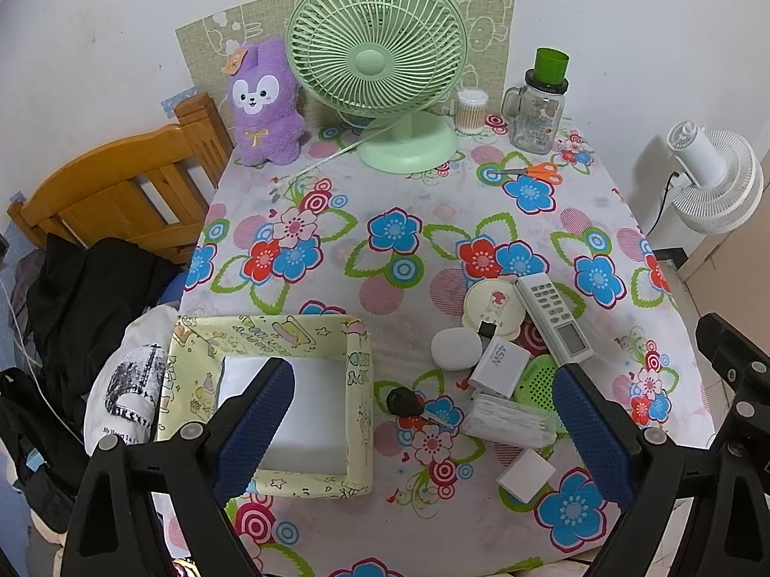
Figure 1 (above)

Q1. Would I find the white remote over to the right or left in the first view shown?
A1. Right.

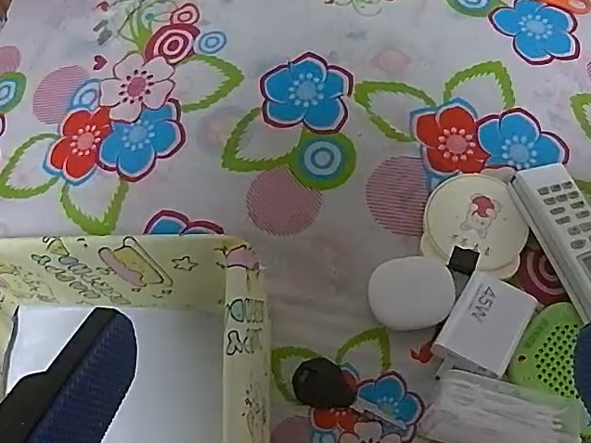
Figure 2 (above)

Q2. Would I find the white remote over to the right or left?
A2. Right.

